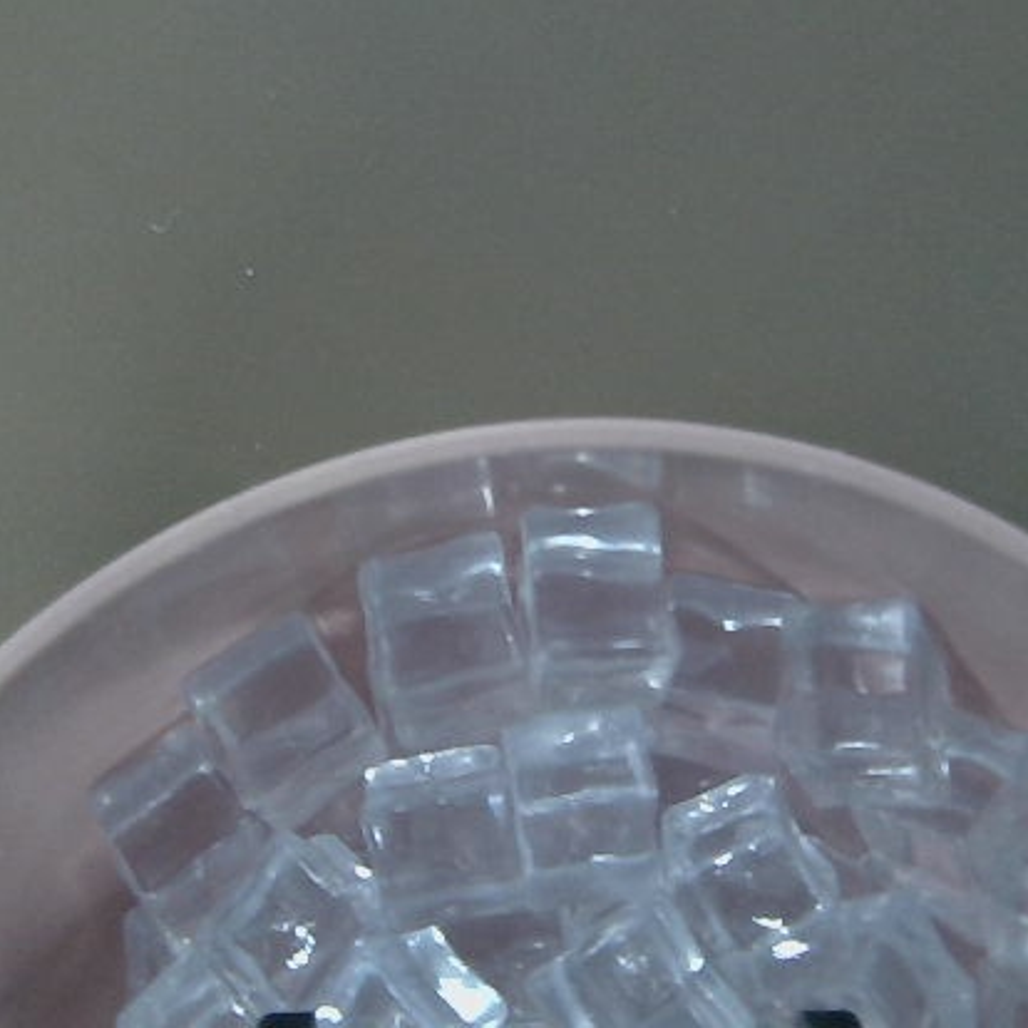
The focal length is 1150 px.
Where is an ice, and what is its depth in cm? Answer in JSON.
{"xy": [450, 669], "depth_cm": 16.5}
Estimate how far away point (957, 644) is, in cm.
16.5
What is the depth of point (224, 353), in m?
0.225
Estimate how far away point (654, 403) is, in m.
0.230
